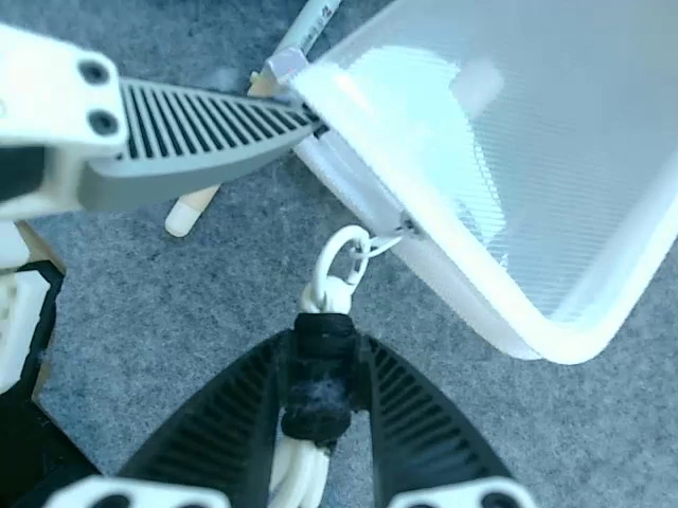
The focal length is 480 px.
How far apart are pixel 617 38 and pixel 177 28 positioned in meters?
0.204

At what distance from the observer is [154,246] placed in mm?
221

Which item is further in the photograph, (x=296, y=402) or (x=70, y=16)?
(x=70, y=16)

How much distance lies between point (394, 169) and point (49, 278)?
172 millimetres

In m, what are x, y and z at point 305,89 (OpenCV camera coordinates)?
(-0.014, -0.050, 0.144)

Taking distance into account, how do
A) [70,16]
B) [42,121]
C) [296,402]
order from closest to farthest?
1. [42,121]
2. [296,402]
3. [70,16]

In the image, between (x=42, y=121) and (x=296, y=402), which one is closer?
(x=42, y=121)

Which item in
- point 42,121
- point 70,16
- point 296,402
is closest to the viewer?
point 42,121

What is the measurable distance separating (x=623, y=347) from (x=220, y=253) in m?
0.201

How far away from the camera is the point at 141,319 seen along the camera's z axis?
223 millimetres

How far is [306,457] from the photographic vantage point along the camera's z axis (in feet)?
0.387

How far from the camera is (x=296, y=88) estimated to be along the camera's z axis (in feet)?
0.472

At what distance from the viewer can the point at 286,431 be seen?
117 mm

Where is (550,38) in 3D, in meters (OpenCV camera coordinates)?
(0.091, -0.100, 0.223)

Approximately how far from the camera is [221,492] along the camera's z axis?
77 mm

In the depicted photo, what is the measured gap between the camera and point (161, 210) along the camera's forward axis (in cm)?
22.1

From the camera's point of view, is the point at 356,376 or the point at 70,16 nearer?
the point at 356,376

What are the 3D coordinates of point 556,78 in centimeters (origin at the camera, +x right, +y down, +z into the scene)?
(9.4, -8.2, 22.3)

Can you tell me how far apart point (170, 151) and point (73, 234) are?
0.463 ft

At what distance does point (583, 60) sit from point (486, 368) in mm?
153

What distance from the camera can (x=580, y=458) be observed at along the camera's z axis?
238mm

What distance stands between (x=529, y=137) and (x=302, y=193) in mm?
108

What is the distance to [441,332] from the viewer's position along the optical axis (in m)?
0.231
